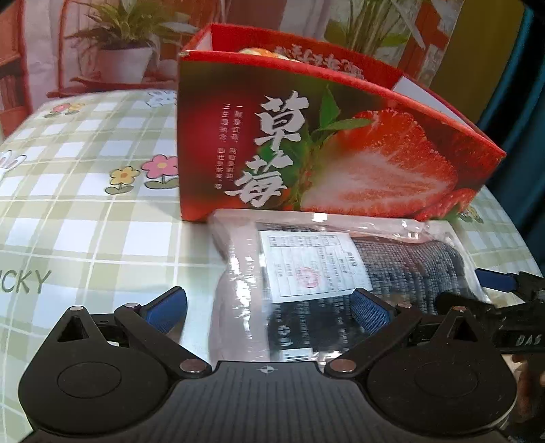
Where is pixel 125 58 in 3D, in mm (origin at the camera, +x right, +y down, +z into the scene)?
(-318, -377, 407)

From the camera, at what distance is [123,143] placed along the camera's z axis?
248 millimetres

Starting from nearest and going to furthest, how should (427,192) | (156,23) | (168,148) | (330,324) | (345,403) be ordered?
(345,403)
(330,324)
(427,192)
(168,148)
(156,23)

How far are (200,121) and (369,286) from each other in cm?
14.8

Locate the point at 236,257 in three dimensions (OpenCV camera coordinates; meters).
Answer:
(-0.018, 0.018, 0.152)

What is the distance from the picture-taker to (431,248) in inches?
8.01

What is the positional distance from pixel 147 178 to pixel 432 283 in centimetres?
26.9

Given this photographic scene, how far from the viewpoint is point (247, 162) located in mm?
156

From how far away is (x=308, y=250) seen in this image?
0.551 ft

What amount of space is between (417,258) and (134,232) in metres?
0.23

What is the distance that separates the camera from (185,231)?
0.620 ft

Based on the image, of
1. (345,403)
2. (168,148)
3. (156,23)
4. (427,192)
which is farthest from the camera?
(156,23)

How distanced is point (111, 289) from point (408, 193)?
9.66 inches

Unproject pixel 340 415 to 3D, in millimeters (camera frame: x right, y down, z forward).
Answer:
(15, 40, 41)

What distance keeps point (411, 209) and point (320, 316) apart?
0.490 feet

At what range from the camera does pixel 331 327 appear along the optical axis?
0.14 metres

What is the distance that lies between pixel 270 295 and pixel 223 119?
10.2 cm

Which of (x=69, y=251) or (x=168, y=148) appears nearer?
(x=69, y=251)

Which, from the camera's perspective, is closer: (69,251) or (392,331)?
(392,331)

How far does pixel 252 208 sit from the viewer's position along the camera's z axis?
0.621ft

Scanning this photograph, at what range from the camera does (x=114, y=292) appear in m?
0.14

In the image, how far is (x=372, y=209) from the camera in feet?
0.68

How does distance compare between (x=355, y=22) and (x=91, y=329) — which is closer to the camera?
(x=91, y=329)
